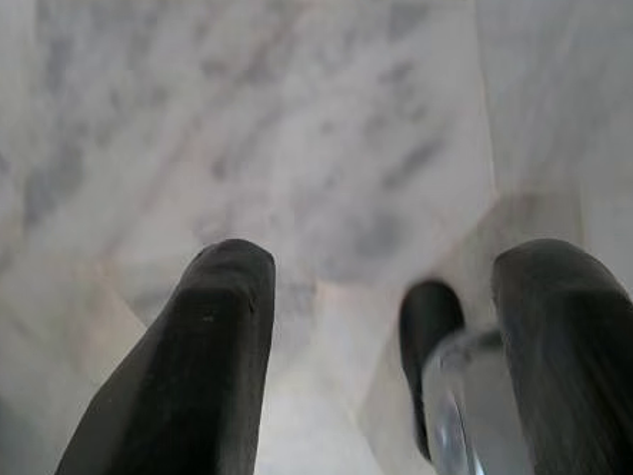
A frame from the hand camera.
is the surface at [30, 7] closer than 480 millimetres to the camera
no
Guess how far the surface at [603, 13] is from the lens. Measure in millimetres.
598 millimetres
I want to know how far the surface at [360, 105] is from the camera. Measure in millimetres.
640 millimetres
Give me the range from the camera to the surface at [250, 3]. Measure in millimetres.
657 millimetres
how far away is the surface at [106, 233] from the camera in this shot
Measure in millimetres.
690 millimetres
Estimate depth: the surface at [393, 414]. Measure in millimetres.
635 millimetres
